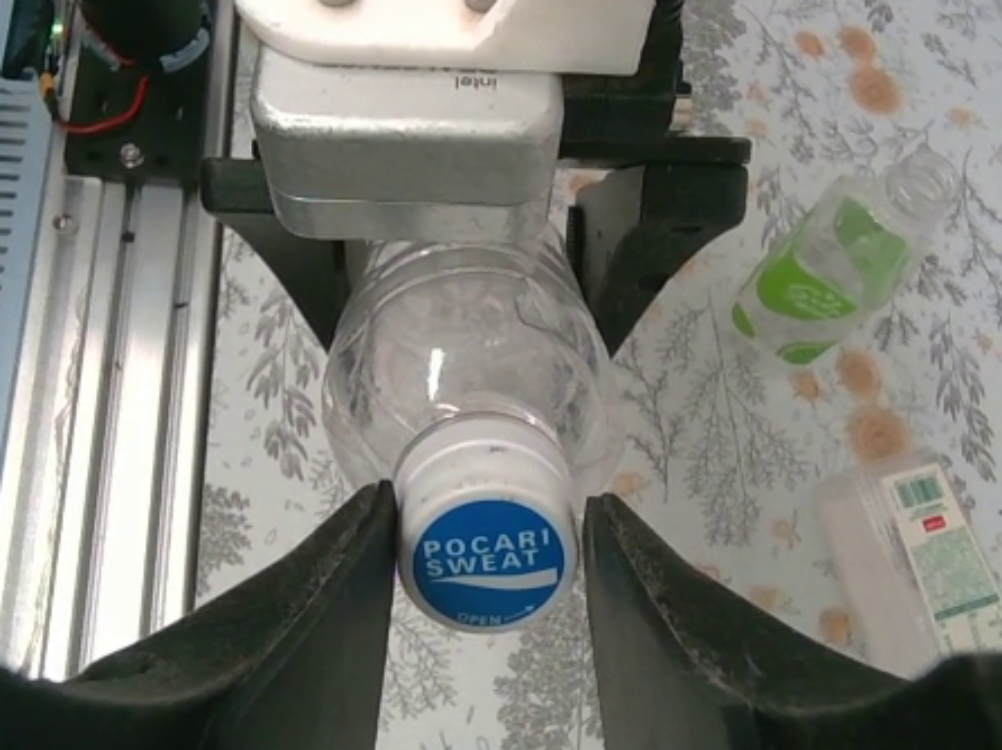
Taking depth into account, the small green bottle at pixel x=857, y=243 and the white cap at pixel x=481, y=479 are 0.335 meters apart.
